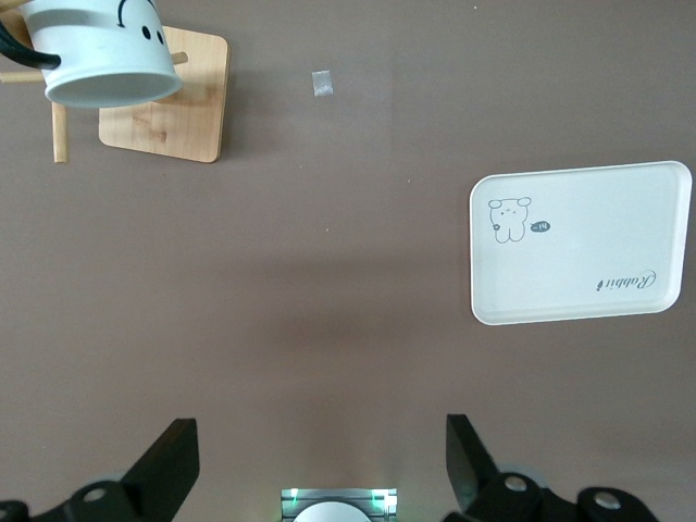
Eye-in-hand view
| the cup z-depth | 28 cm |
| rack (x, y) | [179, 108] |
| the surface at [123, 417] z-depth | 68 cm |
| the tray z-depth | 60 cm |
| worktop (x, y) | [326, 283] |
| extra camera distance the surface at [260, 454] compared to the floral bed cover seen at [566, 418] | no floral bed cover in view |
